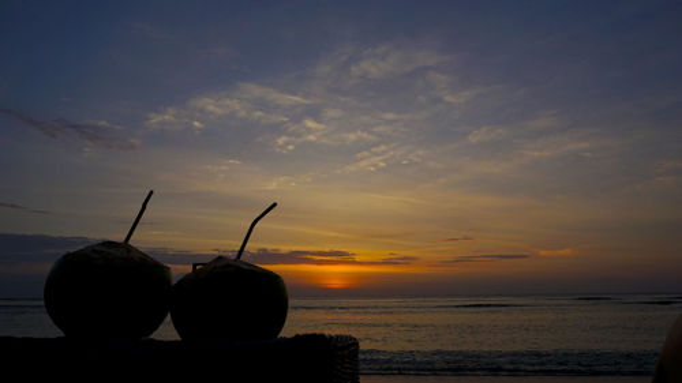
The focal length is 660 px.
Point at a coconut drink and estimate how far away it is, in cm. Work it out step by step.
Position in the image: (108, 290)
Edges: (45, 301), (172, 280)
Apparent span = √((172 - 45)² + (301 - 280)²) = 129 px
Physical span ≈ 18.0 cm
Depth = focal length × physical span / apparent span = 660 × 18.0 / 129 = 92.1 cm
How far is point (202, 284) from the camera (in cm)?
91.3
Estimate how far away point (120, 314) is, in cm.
91.8
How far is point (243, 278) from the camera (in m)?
0.91
